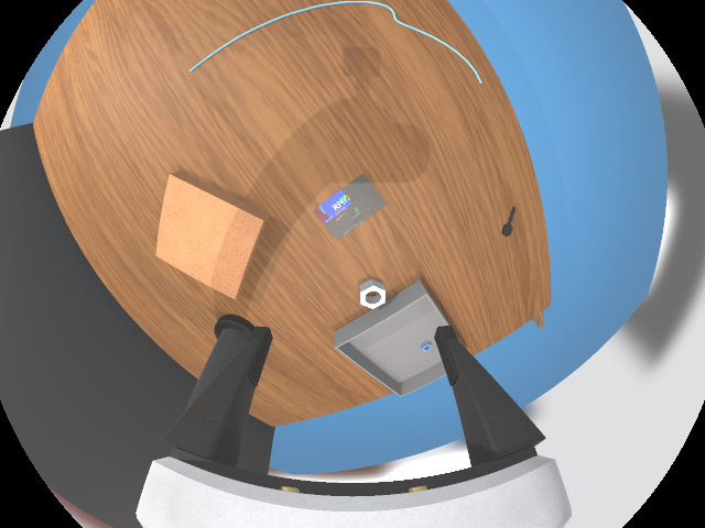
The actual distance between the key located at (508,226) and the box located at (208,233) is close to 465 mm.
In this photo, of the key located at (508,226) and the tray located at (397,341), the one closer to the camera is the key.
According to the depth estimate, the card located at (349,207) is 311 mm from the camera.
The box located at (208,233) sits 289 mm from the camera.
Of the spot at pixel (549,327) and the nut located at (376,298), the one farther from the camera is the spot at pixel (549,327).
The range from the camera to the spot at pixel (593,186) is 1122 mm.
